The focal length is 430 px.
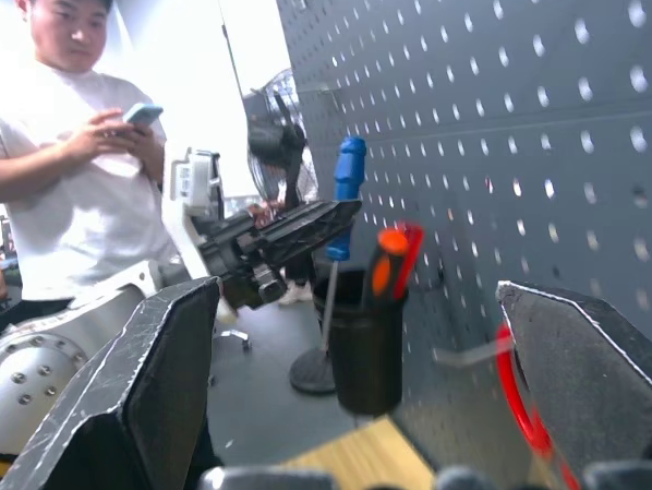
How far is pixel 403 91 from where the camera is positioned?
0.322 meters

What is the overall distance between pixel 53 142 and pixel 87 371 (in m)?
1.042

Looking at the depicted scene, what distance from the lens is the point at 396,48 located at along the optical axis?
0.316 m

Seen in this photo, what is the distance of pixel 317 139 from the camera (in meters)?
0.539

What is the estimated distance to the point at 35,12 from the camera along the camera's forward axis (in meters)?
0.885

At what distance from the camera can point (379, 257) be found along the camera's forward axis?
32.0cm

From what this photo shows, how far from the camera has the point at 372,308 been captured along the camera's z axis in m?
0.336

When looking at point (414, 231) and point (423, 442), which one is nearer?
point (414, 231)

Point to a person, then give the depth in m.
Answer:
[82,200], 0.935 m

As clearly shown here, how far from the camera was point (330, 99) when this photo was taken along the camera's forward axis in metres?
0.462

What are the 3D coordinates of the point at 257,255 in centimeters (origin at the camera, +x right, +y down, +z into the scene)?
(-4.3, 0.7, 27.0)

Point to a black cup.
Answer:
(365, 353)

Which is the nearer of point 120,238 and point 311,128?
point 311,128

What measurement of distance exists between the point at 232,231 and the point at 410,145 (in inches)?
6.16

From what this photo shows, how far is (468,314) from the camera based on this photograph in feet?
1.100

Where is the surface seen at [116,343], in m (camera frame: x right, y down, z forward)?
(-0.035, 0.016, 0.071)

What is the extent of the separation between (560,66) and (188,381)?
0.207 metres

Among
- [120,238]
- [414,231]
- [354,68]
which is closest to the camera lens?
[414,231]

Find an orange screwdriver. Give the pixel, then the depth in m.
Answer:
[389,260], 0.315 m

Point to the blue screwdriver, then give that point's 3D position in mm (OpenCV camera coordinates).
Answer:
(348,184), at (15, -40, 288)

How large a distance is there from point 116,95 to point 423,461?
0.950 m
